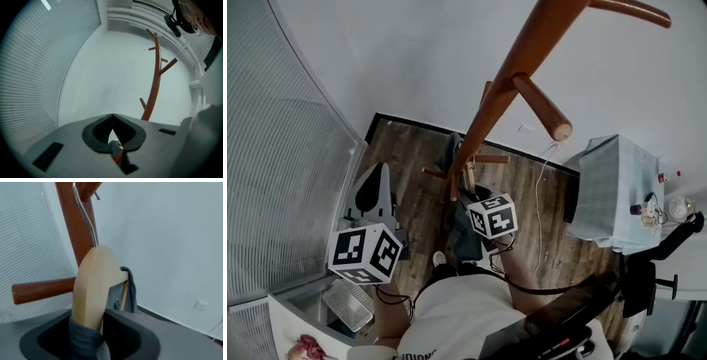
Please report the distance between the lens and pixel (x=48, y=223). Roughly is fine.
The depth is 58 cm.

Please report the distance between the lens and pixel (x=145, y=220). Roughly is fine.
The depth is 53 cm.

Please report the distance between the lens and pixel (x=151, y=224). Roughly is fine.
The depth is 52 cm.

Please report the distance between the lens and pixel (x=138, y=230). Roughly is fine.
The depth is 59 cm.

